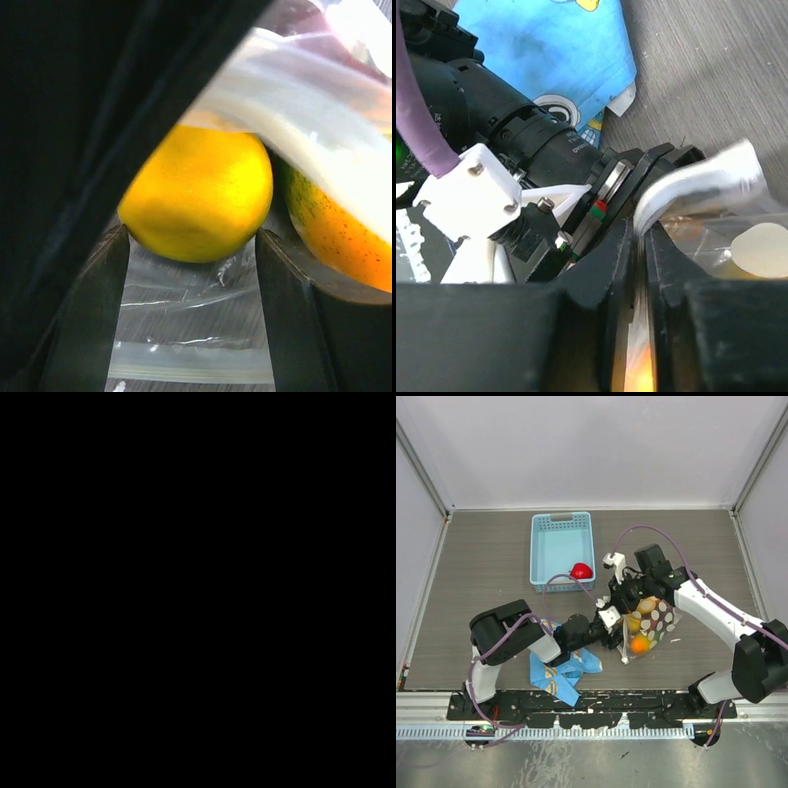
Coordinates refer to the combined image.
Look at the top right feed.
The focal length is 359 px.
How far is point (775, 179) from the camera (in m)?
0.25
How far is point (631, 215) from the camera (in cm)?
15.3
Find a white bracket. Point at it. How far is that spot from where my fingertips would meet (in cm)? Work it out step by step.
Where the fingertips would meet: at (637, 225), depth ≈ 14.9 cm
White bracket: at (466, 193), depth ≈ 10.5 cm
Ahead = object depth − fingertip depth = 10.5 − 14.9 = -4.4 cm
Right of the fingertips ≈ -5.0 cm
Down from the fingertips ≈ -1.5 cm
Distance = √(ahead² + right² + down²) = √((-4.4)² + (-5.0)² + (-1.5)²) = 6.8 cm
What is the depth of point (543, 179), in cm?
17.3
